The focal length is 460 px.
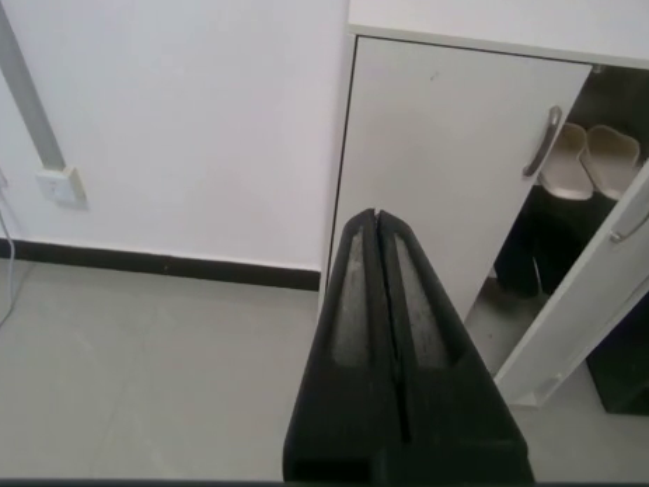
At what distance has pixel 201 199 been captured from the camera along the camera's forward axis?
0.96m

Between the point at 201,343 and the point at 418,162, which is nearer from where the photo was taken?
the point at 418,162

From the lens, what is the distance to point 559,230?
32.09 inches

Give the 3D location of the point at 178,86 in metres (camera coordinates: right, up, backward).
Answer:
(-0.244, 0.264, -0.780)

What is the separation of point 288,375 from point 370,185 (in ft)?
1.87

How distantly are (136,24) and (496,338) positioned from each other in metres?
0.86

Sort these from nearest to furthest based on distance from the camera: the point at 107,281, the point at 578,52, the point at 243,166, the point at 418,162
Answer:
the point at 578,52 < the point at 418,162 < the point at 243,166 < the point at 107,281

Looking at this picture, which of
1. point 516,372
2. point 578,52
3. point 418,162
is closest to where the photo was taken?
point 578,52

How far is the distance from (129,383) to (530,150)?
2.819 ft

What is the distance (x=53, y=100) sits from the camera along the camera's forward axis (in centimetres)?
81.7

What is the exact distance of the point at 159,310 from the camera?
106.2cm

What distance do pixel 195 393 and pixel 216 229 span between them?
345mm

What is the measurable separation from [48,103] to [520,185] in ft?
2.59

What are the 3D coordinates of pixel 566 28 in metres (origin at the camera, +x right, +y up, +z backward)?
(0.251, 0.222, -0.468)

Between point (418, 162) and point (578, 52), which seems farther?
point (418, 162)

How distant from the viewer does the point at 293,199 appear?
3.081 ft

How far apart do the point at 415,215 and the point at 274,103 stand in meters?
0.35

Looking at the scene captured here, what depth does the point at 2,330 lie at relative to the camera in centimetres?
101.0

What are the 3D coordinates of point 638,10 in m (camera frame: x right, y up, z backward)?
(0.376, 0.279, -0.537)

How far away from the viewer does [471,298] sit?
70.8cm

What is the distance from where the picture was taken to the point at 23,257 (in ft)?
3.68

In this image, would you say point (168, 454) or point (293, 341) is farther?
point (293, 341)

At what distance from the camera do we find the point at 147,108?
0.81 metres
